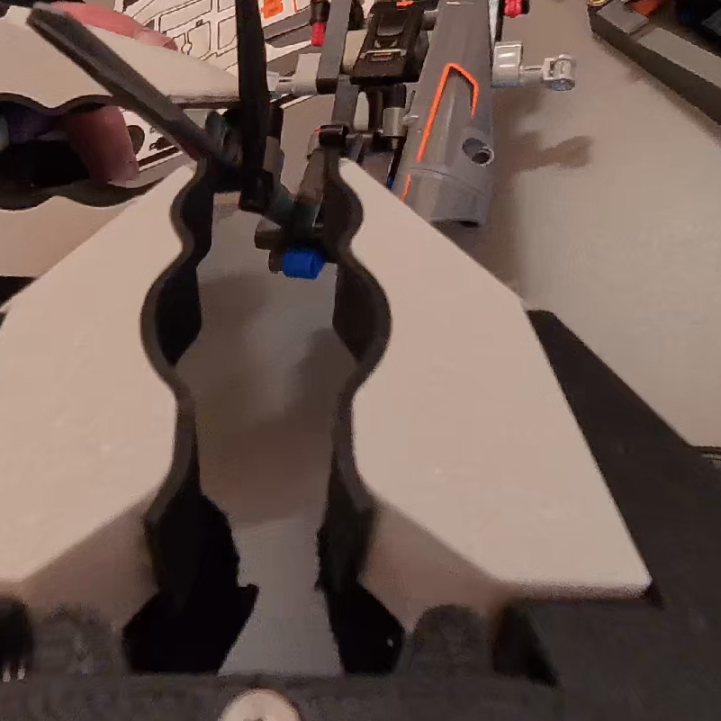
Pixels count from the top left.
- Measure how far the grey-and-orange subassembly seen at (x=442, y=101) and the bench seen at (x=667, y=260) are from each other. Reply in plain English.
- Close to 7.5cm.
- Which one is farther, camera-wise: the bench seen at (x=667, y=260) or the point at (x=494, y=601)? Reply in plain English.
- The bench seen at (x=667, y=260), it's more distant.
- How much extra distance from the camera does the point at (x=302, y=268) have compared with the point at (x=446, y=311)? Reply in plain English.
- Depth difference is 8.3cm.
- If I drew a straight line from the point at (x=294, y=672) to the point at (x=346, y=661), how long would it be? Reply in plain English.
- Around 1.5cm, point to point.
